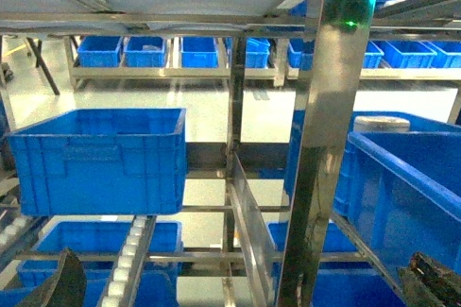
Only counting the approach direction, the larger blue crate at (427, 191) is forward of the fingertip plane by 29.7 cm.
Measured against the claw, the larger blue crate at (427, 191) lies right.
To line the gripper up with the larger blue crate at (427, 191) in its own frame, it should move 24.2 cm right and 15.7 cm down.
